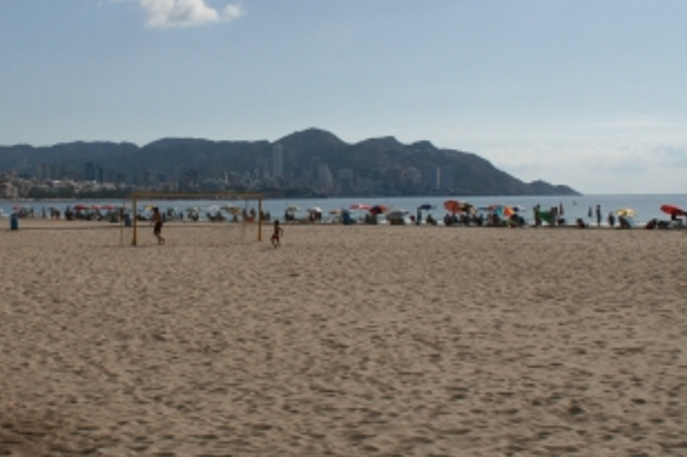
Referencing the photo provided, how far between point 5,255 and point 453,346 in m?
18.6

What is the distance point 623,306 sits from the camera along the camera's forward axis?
614 inches

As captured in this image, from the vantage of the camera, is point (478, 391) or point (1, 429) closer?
point (1, 429)

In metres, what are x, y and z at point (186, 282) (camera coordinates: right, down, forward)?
(-3.15, 1.08, 19.12)

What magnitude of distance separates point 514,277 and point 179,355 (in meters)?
11.1

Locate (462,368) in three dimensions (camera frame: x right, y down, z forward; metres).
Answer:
(1.16, 1.40, 9.97)

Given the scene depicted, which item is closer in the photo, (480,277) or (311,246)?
(480,277)

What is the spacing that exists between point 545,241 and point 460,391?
27502mm

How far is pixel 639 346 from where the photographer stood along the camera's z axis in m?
11.6

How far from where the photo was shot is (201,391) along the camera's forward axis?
8743 mm

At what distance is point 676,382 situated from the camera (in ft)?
31.0

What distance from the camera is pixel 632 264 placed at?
24.5 meters

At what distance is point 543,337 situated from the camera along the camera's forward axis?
39.9ft

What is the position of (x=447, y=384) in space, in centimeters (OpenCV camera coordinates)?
(93, 143, 917)

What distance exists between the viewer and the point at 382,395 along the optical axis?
8.66m

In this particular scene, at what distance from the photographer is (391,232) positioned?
152 feet

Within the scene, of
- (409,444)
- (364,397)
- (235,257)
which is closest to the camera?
(409,444)

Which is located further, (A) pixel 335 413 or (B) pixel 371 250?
(B) pixel 371 250

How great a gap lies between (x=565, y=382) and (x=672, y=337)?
3.46 metres

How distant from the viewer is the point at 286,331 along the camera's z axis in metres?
12.5

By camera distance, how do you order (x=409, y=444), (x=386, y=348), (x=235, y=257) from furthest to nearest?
(x=235, y=257) → (x=386, y=348) → (x=409, y=444)

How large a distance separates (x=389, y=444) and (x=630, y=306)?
31.0 ft

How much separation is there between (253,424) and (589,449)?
2.45 meters
